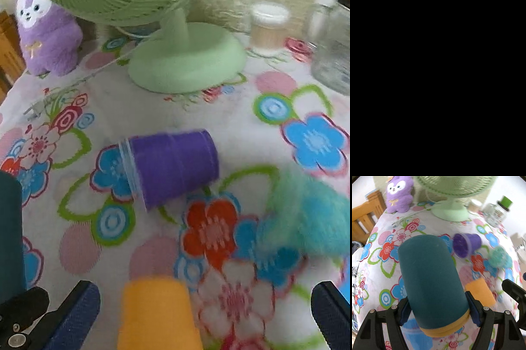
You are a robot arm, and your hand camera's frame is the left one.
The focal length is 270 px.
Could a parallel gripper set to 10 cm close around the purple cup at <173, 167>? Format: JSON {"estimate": true}
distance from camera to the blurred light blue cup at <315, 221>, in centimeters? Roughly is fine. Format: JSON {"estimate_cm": 18}
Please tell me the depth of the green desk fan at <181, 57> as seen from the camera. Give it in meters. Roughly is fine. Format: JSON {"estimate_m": 0.32}
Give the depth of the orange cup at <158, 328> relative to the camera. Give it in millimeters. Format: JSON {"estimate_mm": 165}
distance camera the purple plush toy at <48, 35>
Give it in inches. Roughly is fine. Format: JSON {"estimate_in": 12}
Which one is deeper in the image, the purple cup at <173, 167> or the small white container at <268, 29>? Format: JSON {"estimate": "small white container"}
